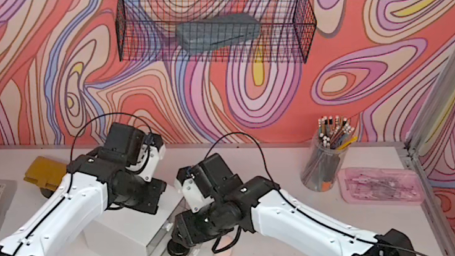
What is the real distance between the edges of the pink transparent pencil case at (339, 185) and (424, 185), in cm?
22.7
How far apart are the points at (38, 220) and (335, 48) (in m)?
0.813
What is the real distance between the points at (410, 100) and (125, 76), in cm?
73.5
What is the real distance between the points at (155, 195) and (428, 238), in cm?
67.1
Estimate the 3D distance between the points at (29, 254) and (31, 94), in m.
0.720
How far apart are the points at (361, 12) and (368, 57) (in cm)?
12.2
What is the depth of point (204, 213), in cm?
81.5
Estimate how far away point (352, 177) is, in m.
1.137
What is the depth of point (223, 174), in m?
0.755
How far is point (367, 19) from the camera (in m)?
1.004
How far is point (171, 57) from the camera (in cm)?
107.1
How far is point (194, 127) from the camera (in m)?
1.224
